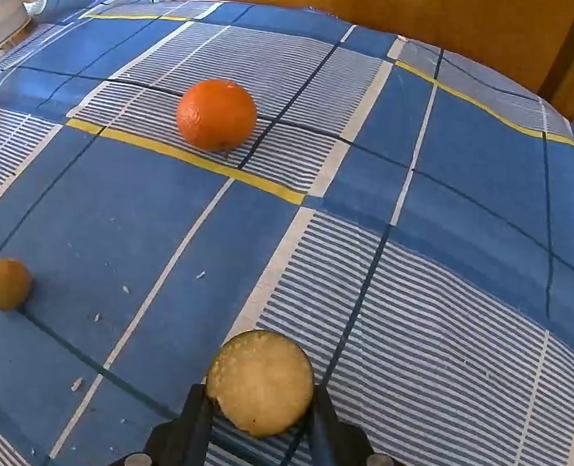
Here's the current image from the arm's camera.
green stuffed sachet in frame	No.
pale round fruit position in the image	column 260, row 382
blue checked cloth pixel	column 469, row 300
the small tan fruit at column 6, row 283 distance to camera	4.5 in.
